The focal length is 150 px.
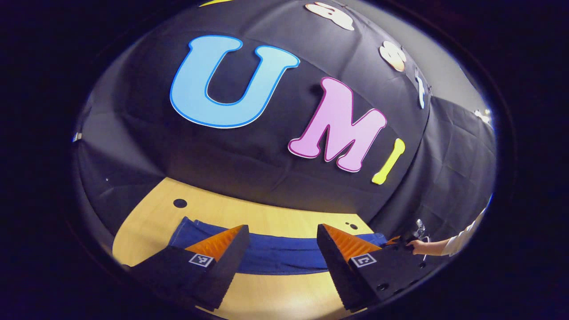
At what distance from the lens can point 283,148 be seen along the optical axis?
1.404 ft

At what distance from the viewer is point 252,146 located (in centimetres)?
40.8

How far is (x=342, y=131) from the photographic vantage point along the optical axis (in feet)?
1.401

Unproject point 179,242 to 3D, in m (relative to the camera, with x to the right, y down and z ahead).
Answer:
(-0.273, 0.237, 0.236)

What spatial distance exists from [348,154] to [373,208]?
53.4 centimetres

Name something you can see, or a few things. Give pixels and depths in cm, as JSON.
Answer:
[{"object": "cuffs", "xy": [185, 226], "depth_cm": 29.3}, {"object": "wooden table", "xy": [275, 218], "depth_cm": 50.5}]

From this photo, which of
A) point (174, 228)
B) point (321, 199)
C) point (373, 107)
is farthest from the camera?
point (321, 199)

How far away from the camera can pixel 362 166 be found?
1.726 feet

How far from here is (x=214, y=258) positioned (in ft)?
0.222

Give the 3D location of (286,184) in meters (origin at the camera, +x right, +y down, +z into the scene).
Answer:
(0.007, 0.090, 0.503)

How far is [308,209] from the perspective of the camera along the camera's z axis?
59.7 cm

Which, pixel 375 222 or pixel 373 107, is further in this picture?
pixel 375 222

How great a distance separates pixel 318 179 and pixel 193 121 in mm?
473

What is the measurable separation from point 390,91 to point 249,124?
1.908 ft

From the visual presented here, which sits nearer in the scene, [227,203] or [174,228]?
[174,228]

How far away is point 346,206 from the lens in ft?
2.102

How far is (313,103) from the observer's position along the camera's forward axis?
0.376 meters

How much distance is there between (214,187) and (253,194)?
149 mm
